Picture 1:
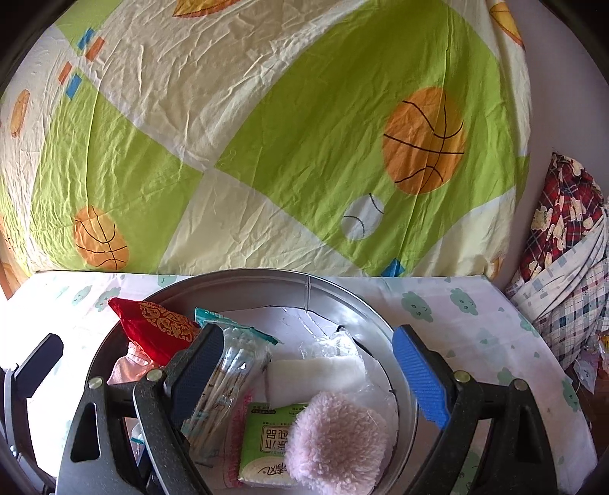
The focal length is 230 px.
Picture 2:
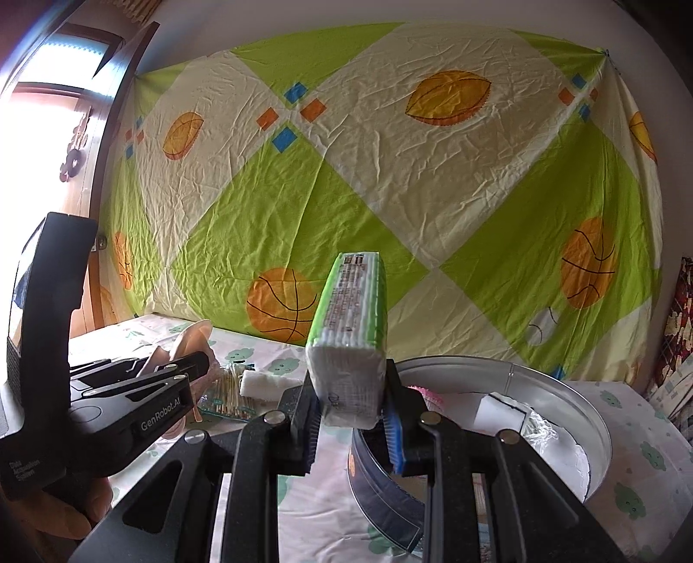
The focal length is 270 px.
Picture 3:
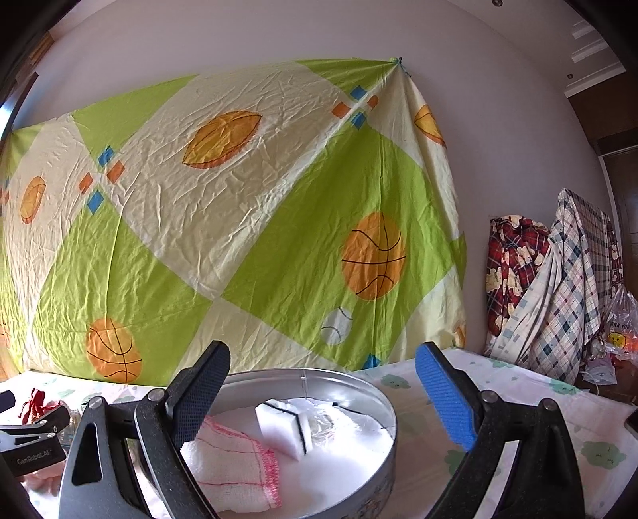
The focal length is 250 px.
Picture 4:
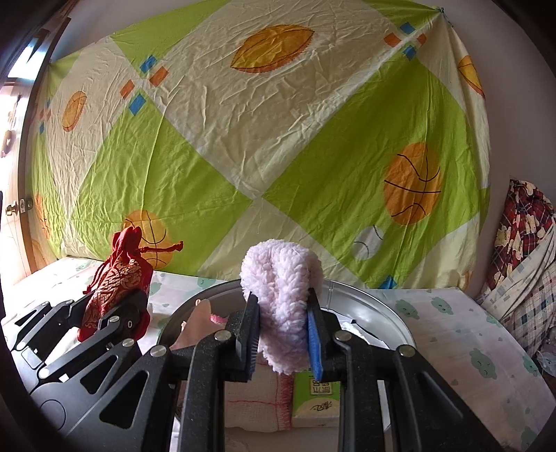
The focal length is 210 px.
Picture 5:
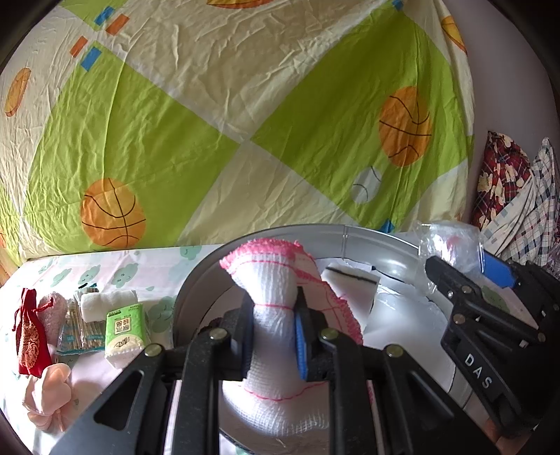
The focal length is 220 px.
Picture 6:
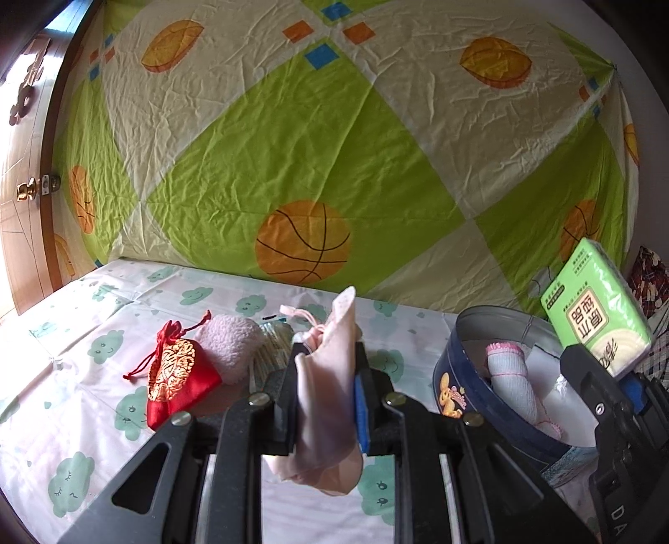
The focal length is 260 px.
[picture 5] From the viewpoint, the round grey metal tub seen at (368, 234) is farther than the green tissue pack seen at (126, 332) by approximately 104 mm.
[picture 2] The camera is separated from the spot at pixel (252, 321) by 490 mm.
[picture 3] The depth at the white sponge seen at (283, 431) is 213 mm.
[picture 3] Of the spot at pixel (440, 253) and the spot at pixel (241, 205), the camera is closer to the spot at pixel (241, 205).
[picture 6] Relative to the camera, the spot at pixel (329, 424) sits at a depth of 85 mm.
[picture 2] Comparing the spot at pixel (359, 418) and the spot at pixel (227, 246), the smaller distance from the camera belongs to the spot at pixel (359, 418).
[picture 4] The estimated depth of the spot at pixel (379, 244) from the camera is 379 mm.
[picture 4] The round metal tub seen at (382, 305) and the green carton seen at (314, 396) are 146 mm apart.
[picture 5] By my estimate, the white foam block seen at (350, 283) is 177 mm from the camera.
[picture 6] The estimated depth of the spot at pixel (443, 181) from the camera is 318 mm.
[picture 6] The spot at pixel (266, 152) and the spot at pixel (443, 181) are 255 mm apart.
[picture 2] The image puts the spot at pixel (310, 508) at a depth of 164 mm.
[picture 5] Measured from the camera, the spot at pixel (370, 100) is 280 mm away.
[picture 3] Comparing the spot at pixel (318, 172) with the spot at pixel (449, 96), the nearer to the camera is the spot at pixel (318, 172).
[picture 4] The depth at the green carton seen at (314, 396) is 150 mm.
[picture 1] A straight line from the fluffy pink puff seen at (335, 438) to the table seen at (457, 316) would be 262 mm long.
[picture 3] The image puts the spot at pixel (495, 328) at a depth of 504 mm.
